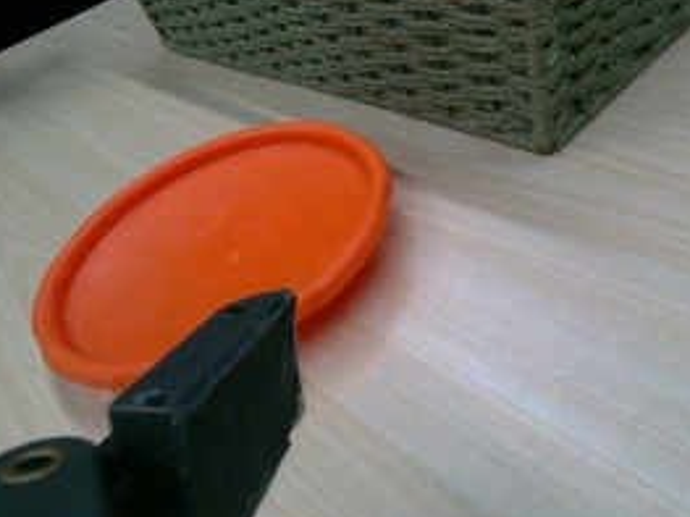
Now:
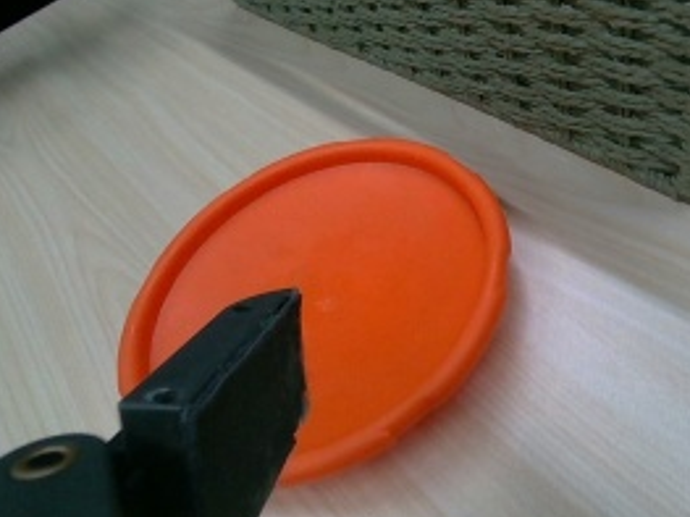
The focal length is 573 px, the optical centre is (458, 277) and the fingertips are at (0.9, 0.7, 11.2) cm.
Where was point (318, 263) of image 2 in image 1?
[230, 227]
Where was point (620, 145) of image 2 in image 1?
[487, 112]
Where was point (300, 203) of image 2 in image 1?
[213, 182]
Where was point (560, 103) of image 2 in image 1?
[437, 84]
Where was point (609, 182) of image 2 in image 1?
[483, 147]
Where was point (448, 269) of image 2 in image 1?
[342, 215]
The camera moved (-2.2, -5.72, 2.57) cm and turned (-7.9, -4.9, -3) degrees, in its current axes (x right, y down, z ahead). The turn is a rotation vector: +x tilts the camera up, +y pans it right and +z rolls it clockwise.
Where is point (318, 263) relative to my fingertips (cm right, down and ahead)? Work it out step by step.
Same point in image 1: (230, 227)
Lens distortion: small
Without the rotation = (230, 227) rotated by (7.9, 4.9, 3) degrees = (286, 138)
Shift in y = 138 - 263 = -125 px
Pixels from centre = 138 - 277 = -139 px
Depth = (focal length * move down - pixels from centre * move ahead) / shift = (573 * (-5.72) - (-139) * 2.57) / (-125) = (-3277.56 - (-357.23)) / (-125) = -2920.33 / (-125) = 23.4 cm
Right of the camera = (x - centre x) * depth / focal length = (318 - 458) * 23.4 / 573 = -5.7 cm
Down from the camera = (y - centre y) * depth / focal length = (263 - 277) * 23.4 / 573 = -0.6 cm
Offset = (right, down, depth) - fingertips = (-5.7, -0.6, 23.4) - (0.9, 0.7, 11.2) = (-6.6, -1.3, 12.2) cm
Between the fingers? no
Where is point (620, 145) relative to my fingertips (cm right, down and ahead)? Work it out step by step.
Same point in image 1: (487, 112)
Lens distortion: small
Without the rotation = (487, 112) rotated by (7.9, 4.9, 3) degrees = (551, 24)
Shift in y = 24 - 145 = -121 px
Pixels from centre = 24 - 277 = -253 px
Depth = (focal length * move down - pixels from centre * move ahead) / shift = (573 * (-5.72) - (-253) * 2.57) / (-121) = (-3277.56 - (-650.21)) / (-121) = -2627.35 / (-121) = 21.7 cm
Right of the camera = (x - centre x) * depth / focal length = (620 - 458) * 21.7 / 573 = 6.1 cm
Down from the camera = (y - centre y) * depth / focal length = (145 - 277) * 21.7 / 573 = -5.0 cm
Offset = (right, down, depth) - fingertips = (6.1, -5.0, 21.7) - (0.9, 0.7, 11.2) = (5.2, -5.7, 10.5) cm
Between the fingers? no
